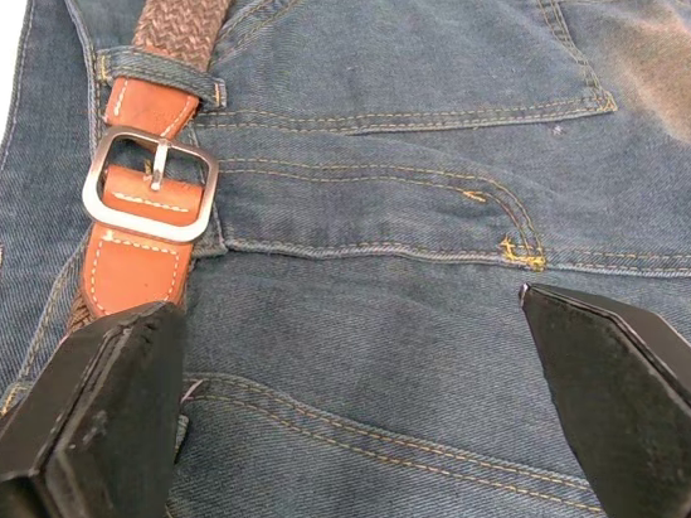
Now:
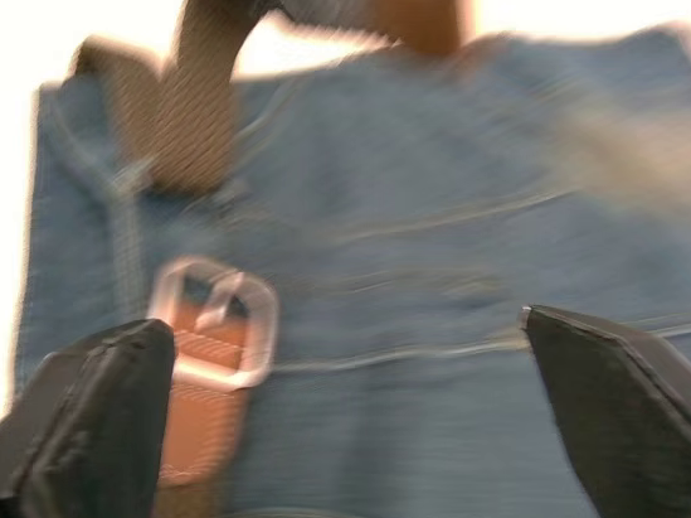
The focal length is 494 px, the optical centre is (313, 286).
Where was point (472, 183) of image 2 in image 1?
[506, 88]
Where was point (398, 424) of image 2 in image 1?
[370, 321]
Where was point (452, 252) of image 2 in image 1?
[467, 157]
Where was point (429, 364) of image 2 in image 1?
[417, 266]
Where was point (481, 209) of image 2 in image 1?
[510, 117]
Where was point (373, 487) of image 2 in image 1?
[330, 378]
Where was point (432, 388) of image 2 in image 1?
[414, 290]
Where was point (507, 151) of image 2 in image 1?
[554, 60]
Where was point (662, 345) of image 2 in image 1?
on the gripper
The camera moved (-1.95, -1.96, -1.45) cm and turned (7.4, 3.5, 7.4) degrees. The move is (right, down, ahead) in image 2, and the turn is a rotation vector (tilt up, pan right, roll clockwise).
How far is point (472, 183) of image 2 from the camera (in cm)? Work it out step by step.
In image 1: (506, 88)
Lens distortion: small
With the camera's turn undone = (506, 88) rotated by (-7.4, -3.5, -7.4) degrees = (443, 142)
Parallax in y = 142 - 183 = -41 px
Pixels from centre = 142 - 286 = -144 px
Depth = (focal length * move down - pixels from centre * move ahead) / parallax = (494 * (-1.96) - (-144) * (-1.45)) / (-41) = (-968.24 - 208.8) / (-41) = -1177.04 / (-41) = 28.7 cm
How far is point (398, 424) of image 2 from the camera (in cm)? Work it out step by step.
In image 1: (370, 321)
Lens distortion: small
With the camera's turn undone = (370, 321) rotated by (-7.4, -3.5, -7.4) degrees = (349, 380)
Parallax in x = 349 - 398 = -49 px
Pixels from centre = 349 - 313 = 36 px
Depth = (focal length * move right - pixels from centre * move ahead) / parallax = (494 * (-1.95) - 36 * (-1.45)) / (-49) = (-963.3 - (-52.2)) / (-49) = -911.1 / (-49) = 18.6 cm
